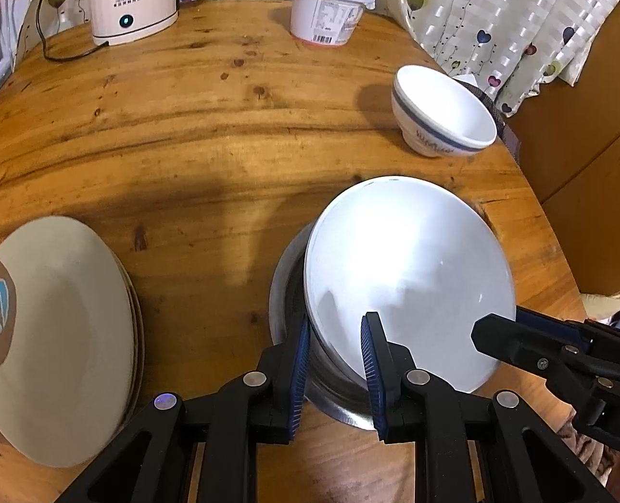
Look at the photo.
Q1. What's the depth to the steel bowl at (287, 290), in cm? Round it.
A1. 15

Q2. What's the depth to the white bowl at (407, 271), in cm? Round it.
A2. 17

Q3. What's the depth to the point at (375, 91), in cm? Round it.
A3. 31

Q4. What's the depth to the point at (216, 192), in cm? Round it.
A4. 21

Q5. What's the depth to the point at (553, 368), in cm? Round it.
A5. 8

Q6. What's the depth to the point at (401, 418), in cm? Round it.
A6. 7

